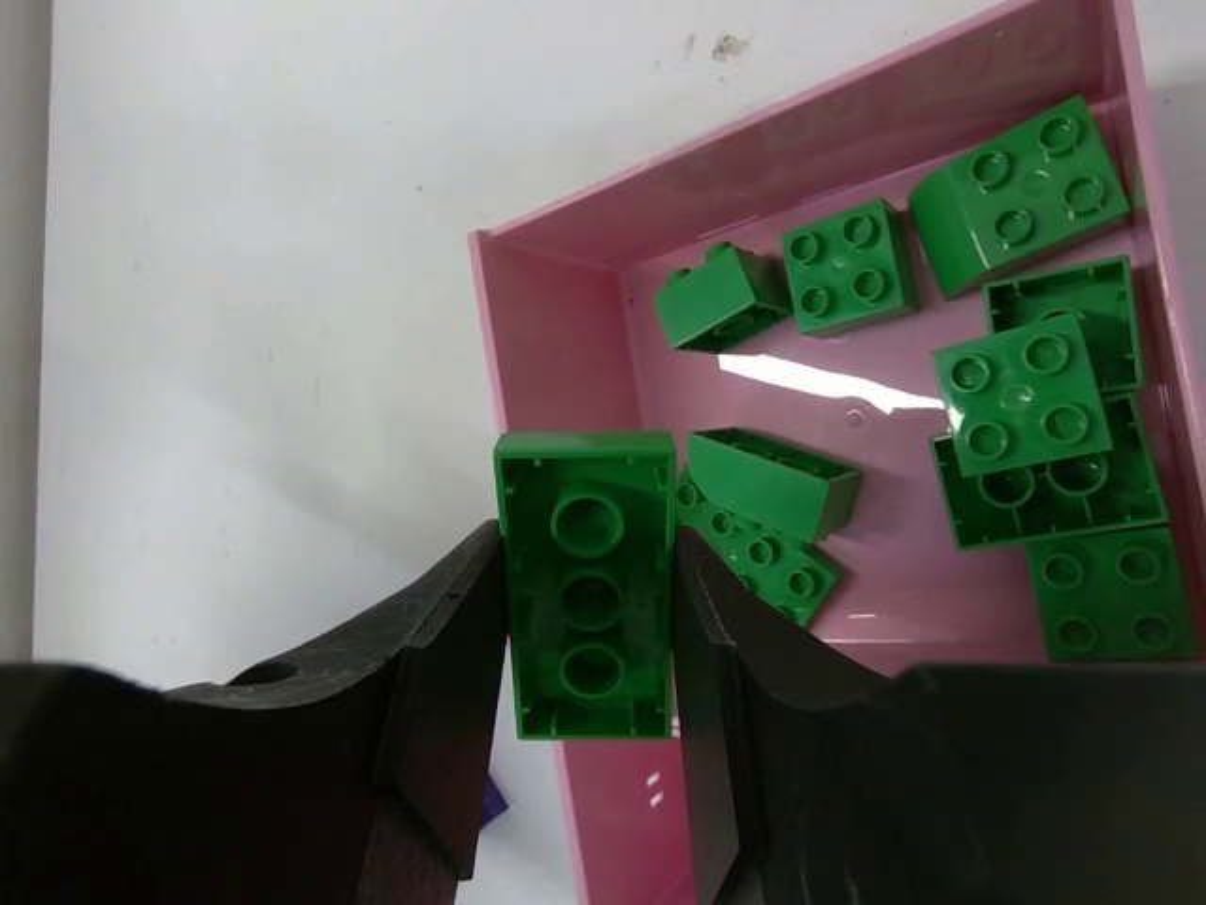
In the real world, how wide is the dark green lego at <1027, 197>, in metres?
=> Just about 0.032 m.
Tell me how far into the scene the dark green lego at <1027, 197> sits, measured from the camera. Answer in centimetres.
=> The camera is 18.4 cm from the dark green lego at <1027, 197>.
